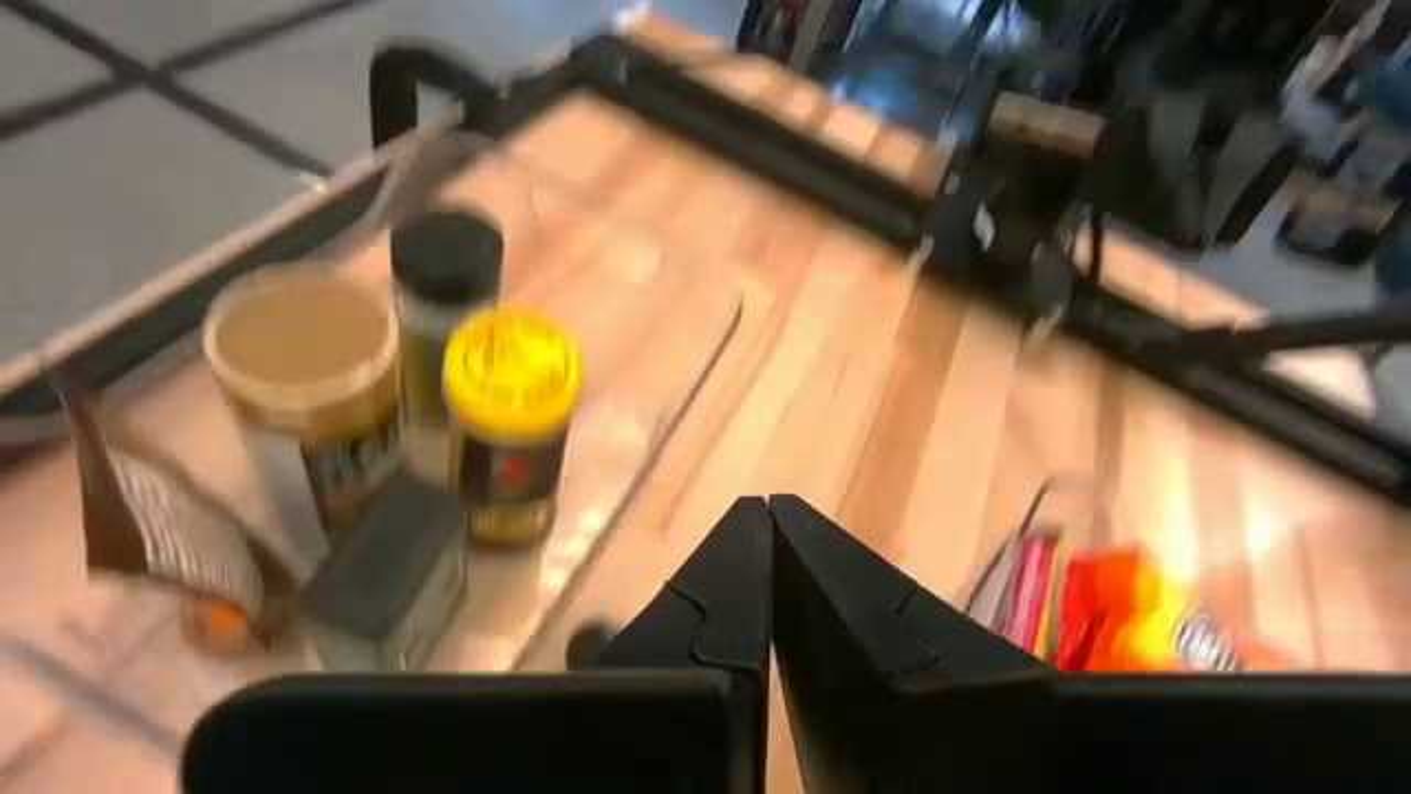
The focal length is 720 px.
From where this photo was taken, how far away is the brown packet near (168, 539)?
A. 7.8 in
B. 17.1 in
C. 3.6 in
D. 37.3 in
A
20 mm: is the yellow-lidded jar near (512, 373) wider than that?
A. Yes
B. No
A
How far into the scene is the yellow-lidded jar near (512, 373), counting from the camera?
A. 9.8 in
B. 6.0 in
A
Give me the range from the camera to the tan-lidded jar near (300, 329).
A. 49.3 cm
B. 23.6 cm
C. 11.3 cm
B
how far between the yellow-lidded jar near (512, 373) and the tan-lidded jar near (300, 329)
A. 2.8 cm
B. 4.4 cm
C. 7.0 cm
C
